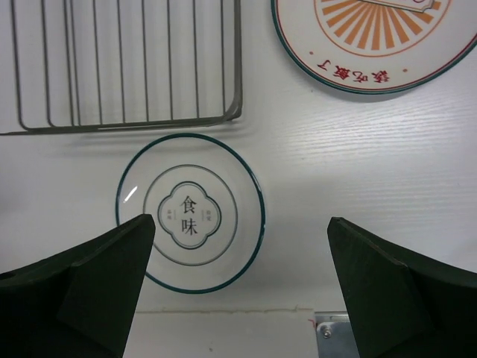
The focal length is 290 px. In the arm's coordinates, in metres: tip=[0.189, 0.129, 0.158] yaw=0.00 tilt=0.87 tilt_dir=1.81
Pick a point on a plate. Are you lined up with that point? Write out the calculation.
Plate: pixel (186, 179)
Where the gripper would land if lowered straight down: (283, 200)
Error right in the image ≈ -0.111 m
Error up in the image ≈ 0.023 m
Image right, in the arm's axes = (cos(yaw), sin(yaw)) = (cos(0.00), sin(0.00)) = (1.000, 0.000)
Image up, in the arm's axes = (-sin(yaw), cos(yaw)) = (0.000, 1.000)
Move = error right · image right + error up · image up = -0.111 · (1.000, 0.000) + 0.023 · (0.000, 1.000) = (-0.111, 0.023) m
Goal = tip + move = (0.189, 0.129) + (-0.111, 0.023) = (0.078, 0.152) m
Length of the move = √((-0.111)² + 0.023²) = 0.113 m
Lined up (within 0.02 m)? 0.113 ≥ 0.02, so no
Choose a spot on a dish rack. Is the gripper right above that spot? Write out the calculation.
Dish rack: pixel (88, 65)
Where the gripper would land if lowered straight down: (283, 200)
Error right in the image ≈ -0.240 m
Error up in the image ≈ 0.165 m
Image right, in the arm's axes = (cos(yaw), sin(yaw)) = (cos(0.00), sin(0.00)) = (1.000, 0.000)
Image up, in the arm's axes = (-sin(yaw), cos(yaw)) = (0.000, 1.000)
Move = error right · image right + error up · image up = -0.240 · (1.000, 0.000) + 0.165 · (0.000, 1.000) = (-0.240, 0.165) m
Goal = tip + move = (0.189, 0.129) + (-0.240, 0.165) = (-0.051, 0.294) m
Length of the move = √((-0.240)² + 0.165²) = 0.291 m
Lined up (within 0.02 m)? 0.291 ≥ 0.02, so no
